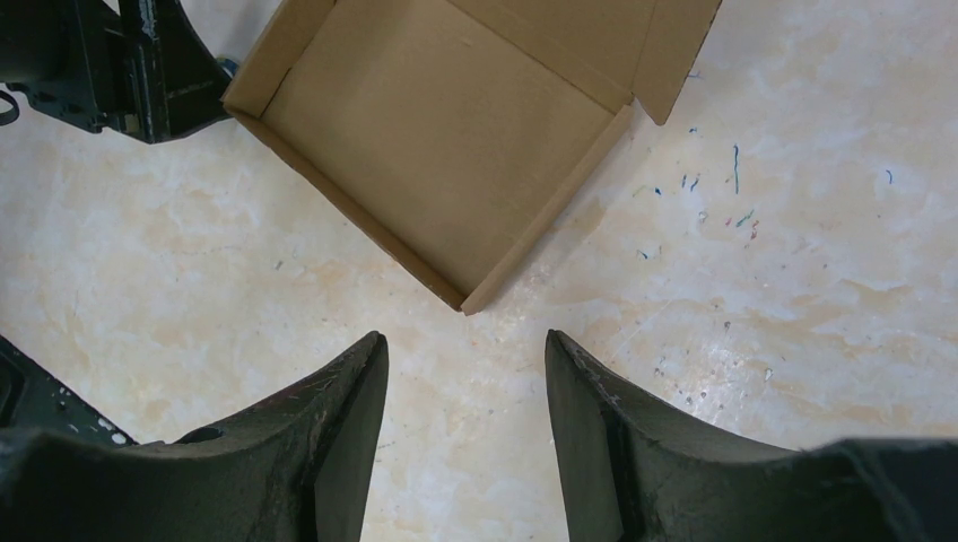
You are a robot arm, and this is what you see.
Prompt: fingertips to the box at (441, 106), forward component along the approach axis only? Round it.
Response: 18 cm

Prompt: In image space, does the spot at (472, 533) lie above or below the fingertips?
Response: Below

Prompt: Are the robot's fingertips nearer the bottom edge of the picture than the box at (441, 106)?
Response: Yes

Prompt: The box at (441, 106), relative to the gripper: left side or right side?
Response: Left

